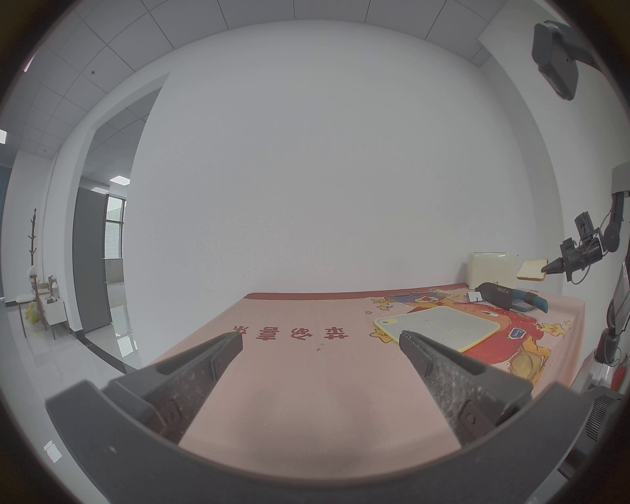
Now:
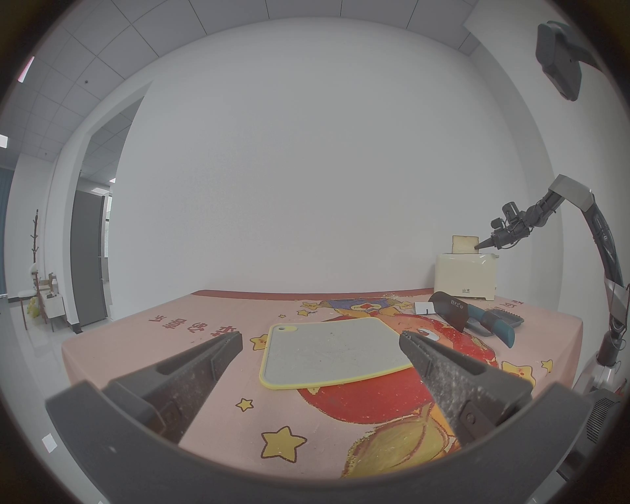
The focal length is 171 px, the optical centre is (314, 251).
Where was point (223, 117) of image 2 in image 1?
[267, 113]
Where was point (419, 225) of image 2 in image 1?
[452, 228]
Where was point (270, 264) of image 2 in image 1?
[328, 264]
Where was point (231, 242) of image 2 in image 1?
[286, 242]
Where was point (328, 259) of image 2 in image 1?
[381, 258]
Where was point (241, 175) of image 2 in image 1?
[294, 174]
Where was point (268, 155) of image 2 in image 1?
[321, 156]
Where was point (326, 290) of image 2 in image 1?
[379, 288]
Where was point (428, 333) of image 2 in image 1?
[489, 313]
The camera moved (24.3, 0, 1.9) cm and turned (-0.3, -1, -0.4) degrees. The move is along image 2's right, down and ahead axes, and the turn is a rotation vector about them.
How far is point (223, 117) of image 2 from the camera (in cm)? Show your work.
Match in image 1: (267, 113)
Lens distortion: too large to triangulate
Depth by eye ~ 64.6 cm
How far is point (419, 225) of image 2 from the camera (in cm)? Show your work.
Match in image 1: (452, 228)
Lens distortion: too large to triangulate
Depth by eye ~ 66.8 cm
